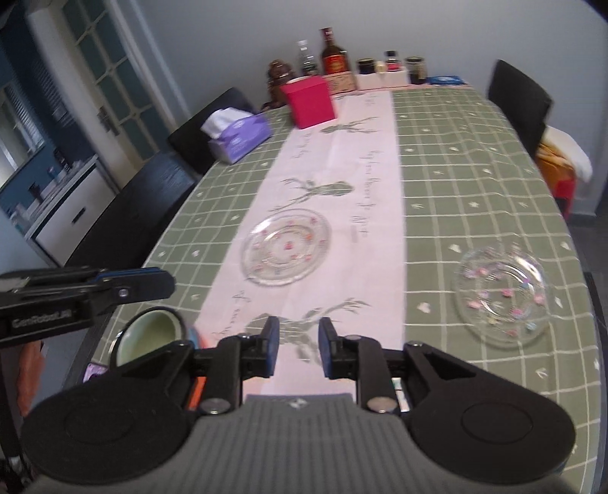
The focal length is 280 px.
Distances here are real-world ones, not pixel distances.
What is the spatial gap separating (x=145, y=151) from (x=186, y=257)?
1.612m

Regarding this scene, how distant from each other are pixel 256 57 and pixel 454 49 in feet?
2.546

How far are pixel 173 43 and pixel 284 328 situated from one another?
1320mm

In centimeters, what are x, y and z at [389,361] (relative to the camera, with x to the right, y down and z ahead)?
(2.9, 3.4, 8.5)

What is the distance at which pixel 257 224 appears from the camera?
1.703 feet

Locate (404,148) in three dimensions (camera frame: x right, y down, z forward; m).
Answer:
(0.229, -0.233, 0.559)

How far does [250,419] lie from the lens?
2.03 inches

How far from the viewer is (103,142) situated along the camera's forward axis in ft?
5.087

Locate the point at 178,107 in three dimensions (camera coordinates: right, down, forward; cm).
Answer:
(-61.1, -74.9, 121.0)

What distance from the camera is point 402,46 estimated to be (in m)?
0.776

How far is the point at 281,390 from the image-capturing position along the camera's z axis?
0.308 m

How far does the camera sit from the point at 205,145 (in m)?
0.806

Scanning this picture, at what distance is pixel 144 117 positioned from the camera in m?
1.444

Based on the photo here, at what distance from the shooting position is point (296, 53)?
0.898 metres

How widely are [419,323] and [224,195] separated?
1.640 feet

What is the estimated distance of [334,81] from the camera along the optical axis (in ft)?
2.906

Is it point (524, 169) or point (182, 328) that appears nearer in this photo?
point (182, 328)

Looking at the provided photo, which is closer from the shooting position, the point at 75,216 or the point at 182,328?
the point at 182,328

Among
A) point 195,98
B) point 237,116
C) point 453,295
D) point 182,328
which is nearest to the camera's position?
point 182,328

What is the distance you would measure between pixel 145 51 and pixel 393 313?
58.82 inches

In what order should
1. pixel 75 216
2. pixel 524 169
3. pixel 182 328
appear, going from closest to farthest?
pixel 182 328 → pixel 524 169 → pixel 75 216

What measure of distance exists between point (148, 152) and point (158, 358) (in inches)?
79.96

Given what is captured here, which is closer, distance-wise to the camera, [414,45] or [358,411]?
[358,411]
